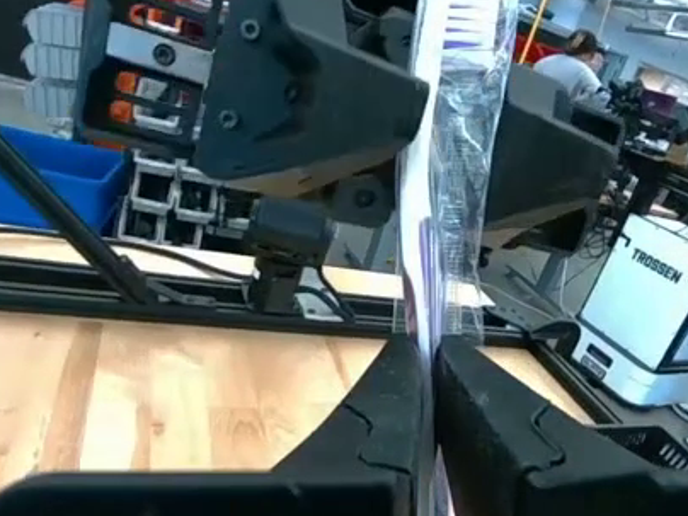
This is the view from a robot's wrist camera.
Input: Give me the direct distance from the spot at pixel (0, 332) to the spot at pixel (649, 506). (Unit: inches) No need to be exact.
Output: Best guess: 22 in.
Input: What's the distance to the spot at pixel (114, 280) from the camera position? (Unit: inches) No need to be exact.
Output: Around 22 in.
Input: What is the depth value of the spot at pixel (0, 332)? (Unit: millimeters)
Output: The spot at pixel (0, 332) sits about 501 mm away.
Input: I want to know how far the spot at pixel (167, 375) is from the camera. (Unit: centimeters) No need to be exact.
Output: About 51 cm.
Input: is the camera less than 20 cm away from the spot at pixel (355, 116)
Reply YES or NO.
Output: YES
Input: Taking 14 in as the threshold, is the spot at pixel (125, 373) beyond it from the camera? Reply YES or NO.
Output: YES
